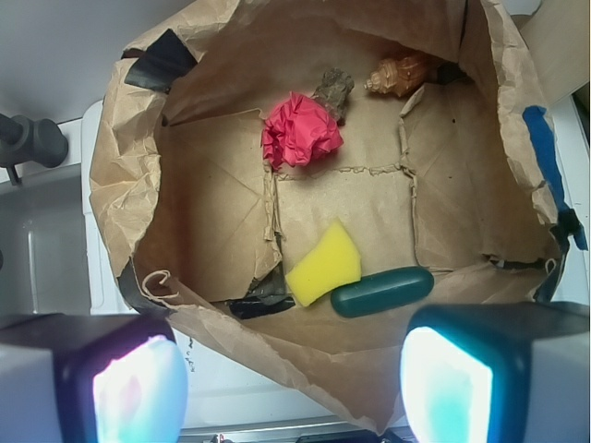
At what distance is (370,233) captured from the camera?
235 mm

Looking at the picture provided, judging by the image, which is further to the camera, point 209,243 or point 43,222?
point 43,222

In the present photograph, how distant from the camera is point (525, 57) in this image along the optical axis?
133 mm

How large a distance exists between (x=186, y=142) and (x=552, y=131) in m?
0.248

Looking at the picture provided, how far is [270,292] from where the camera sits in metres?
0.229

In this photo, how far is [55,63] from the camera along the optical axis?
22.6 centimetres

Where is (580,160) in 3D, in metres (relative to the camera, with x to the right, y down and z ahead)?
(0.260, -0.057, 0.237)

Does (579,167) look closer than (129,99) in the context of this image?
No

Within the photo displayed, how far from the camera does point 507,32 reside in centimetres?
13.3

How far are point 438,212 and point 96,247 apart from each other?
28.5 centimetres

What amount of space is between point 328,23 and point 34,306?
1.398 ft

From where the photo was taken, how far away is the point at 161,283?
12.3cm

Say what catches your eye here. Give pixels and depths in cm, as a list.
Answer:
- yellow wedge sponge [323,267]: 21.1 cm
- green sponge [382,290]: 21.3 cm
- open bag [128,184]: 15.9 cm

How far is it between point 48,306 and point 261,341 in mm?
349

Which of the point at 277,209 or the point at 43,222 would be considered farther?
the point at 43,222

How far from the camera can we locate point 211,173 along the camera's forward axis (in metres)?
0.254

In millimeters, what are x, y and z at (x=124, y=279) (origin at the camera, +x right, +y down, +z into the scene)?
(-68, 23, 130)

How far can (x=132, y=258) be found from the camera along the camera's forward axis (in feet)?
0.416
